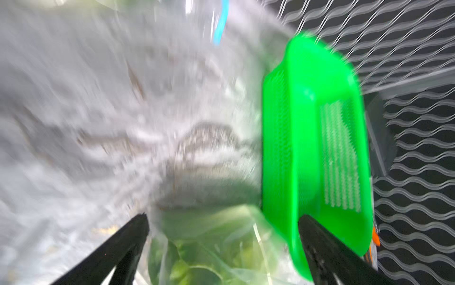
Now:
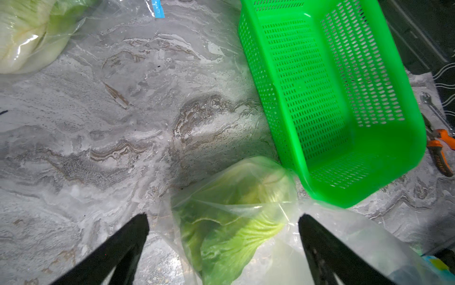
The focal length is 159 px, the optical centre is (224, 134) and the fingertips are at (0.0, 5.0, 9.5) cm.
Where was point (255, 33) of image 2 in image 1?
[289, 96]
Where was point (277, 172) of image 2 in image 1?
[270, 231]
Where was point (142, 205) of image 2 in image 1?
[113, 217]
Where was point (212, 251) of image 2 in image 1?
out of view
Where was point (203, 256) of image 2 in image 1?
out of view
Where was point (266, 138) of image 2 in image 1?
[256, 186]
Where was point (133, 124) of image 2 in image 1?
[141, 121]
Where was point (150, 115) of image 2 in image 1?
[162, 120]
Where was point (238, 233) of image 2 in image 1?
out of view
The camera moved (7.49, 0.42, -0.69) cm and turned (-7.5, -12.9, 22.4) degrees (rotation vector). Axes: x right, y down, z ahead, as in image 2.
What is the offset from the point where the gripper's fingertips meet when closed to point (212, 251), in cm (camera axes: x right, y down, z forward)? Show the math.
Match in image 1: out of view, so can't triangulate
Depth by eye ≈ 17.9 cm
Right of the camera ≈ -1.3 cm
Down from the camera ≈ 12.3 cm
Offset = (right, down, depth) − fingertips = (-1.3, 12.3, 17.9) − (0.0, 5.0, 9.5) = (-1.3, 7.3, 8.4) cm
Would the fingertips close on that exact spot? no
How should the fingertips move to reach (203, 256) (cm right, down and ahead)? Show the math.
Match in image 1: out of view, so can't triangulate
Depth by eye ≈ 17.9 cm
Right of the camera ≈ -2.3 cm
Down from the camera ≈ 12.8 cm
Offset = (right, down, depth) − fingertips = (-2.3, 12.8, 17.9) − (0.0, 5.0, 9.5) = (-2.3, 7.8, 8.4) cm
Would the fingertips close on that exact spot? no
